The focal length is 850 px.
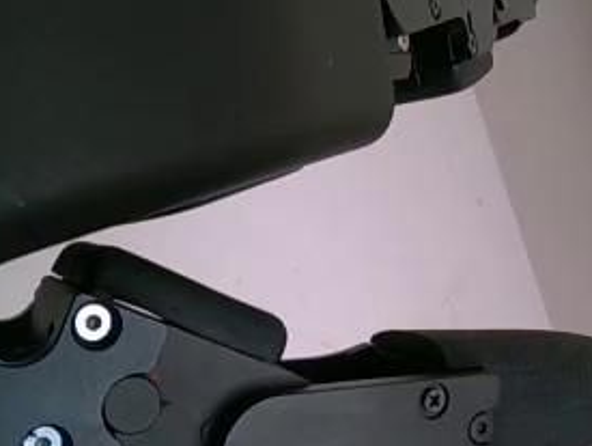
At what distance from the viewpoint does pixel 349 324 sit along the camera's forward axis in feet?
1.098

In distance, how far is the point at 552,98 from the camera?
18.49 inches

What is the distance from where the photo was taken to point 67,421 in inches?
3.04

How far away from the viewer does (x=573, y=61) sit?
457 millimetres

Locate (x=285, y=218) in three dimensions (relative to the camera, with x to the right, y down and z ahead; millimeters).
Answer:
(-4, -1, 317)

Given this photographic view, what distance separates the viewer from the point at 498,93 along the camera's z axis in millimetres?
484

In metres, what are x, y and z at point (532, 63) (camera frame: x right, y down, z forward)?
(0.129, -0.086, 0.469)

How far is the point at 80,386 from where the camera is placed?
7.7 centimetres

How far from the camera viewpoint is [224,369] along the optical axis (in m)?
0.084

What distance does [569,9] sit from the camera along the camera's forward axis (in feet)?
1.477

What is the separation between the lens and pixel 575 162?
0.475m
